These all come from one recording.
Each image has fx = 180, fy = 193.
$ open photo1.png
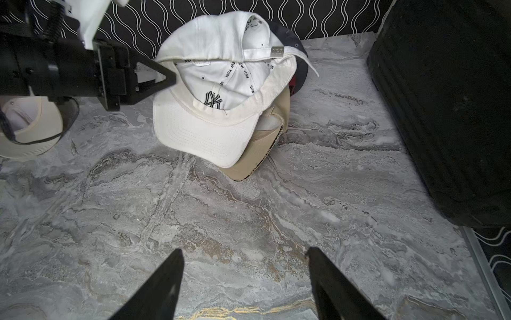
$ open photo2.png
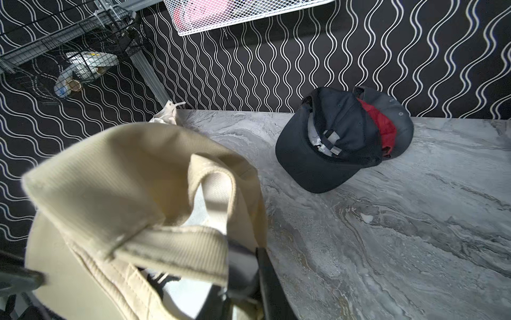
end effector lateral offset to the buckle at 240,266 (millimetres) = left 4
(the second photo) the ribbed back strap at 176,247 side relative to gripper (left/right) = left
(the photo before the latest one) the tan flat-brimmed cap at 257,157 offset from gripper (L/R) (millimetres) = right 15
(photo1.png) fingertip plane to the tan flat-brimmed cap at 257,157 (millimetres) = 224
